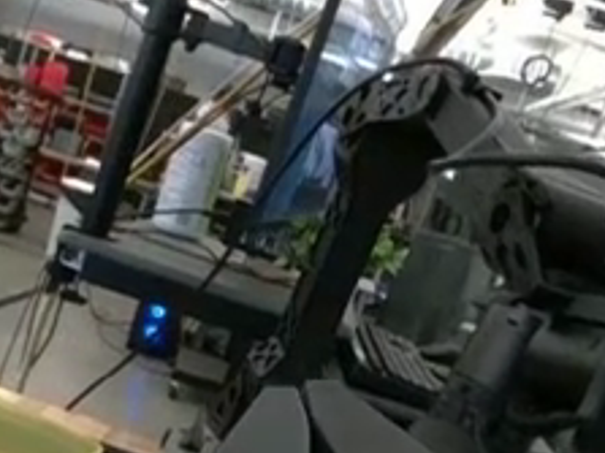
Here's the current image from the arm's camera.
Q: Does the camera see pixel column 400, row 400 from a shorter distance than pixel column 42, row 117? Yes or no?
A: Yes.
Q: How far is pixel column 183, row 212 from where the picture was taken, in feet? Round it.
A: 6
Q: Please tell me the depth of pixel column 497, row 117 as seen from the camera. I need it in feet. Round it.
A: 2
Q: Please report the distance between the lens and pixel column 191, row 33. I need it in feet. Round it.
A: 4
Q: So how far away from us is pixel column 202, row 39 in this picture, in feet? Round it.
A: 4
